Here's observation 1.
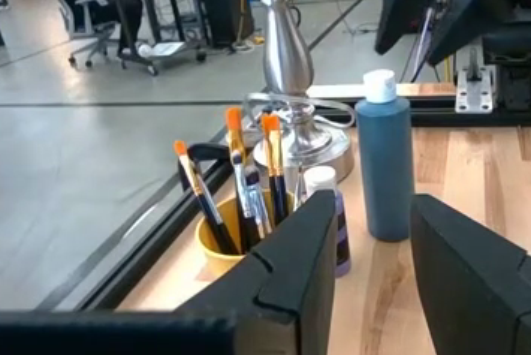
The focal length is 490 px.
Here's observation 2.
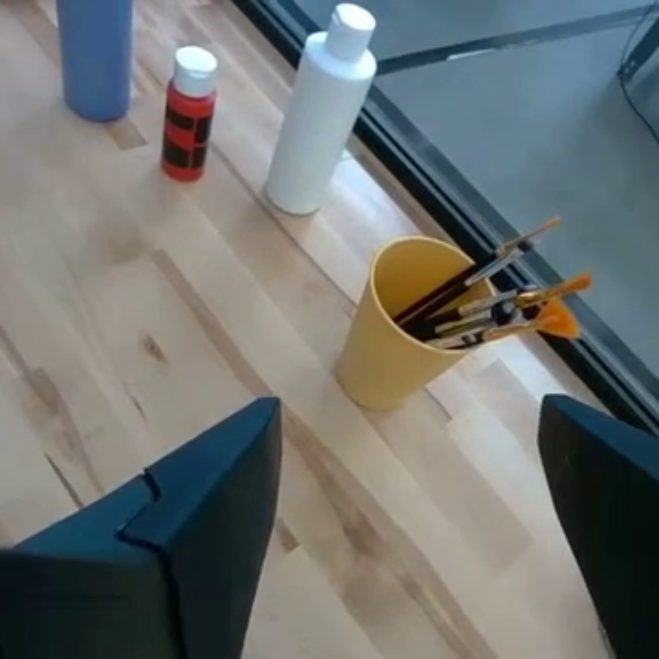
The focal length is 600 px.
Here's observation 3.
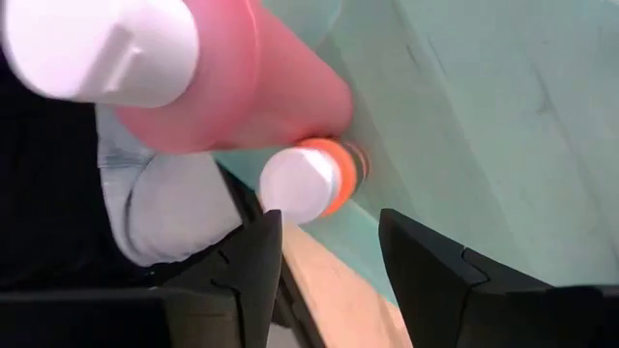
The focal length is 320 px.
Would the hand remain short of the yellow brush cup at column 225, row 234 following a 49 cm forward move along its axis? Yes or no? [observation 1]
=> no
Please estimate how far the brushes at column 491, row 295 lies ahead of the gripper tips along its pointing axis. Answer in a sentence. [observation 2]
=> The fingertips would come level with the brushes at column 491, row 295 after a forward move of 23.0 cm.
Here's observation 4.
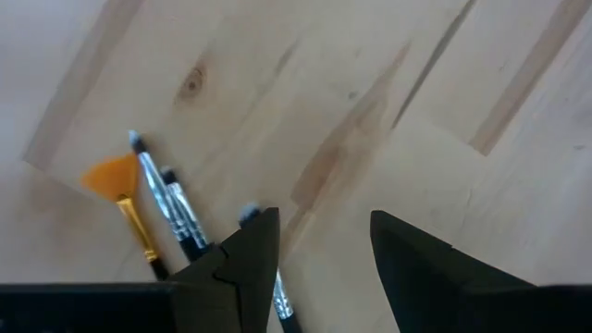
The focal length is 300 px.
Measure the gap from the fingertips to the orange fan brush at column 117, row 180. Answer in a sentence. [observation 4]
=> Measured at the fingertips, my distance to the orange fan brush at column 117, row 180 is 9.4 cm.
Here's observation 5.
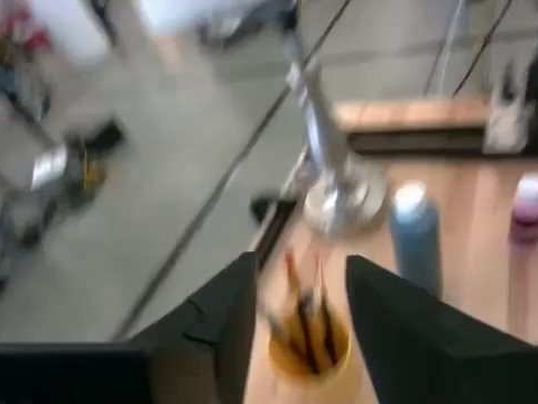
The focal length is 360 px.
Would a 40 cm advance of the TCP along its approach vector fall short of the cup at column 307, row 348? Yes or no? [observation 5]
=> no
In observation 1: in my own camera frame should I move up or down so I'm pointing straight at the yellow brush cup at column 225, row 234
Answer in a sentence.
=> As shown by the wrist cam, the gripper reaches the yellow brush cup at column 225, row 234 in aim by moving down.
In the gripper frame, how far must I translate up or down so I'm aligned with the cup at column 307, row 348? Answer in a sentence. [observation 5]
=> In the eye-in-hand camera, the up/down gap between the gripper's aim and the cup at column 307, row 348 is 20.2 cm down.
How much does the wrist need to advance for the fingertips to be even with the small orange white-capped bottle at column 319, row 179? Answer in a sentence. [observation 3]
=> Along the tool axis, the small orange white-capped bottle at column 319, row 179 sits beyond the tool tip by 0.5 cm.
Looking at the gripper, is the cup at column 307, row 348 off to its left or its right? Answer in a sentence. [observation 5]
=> Relative to the gripper, the cup at column 307, row 348 is on the right.
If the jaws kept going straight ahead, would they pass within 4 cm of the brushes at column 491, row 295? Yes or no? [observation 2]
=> no
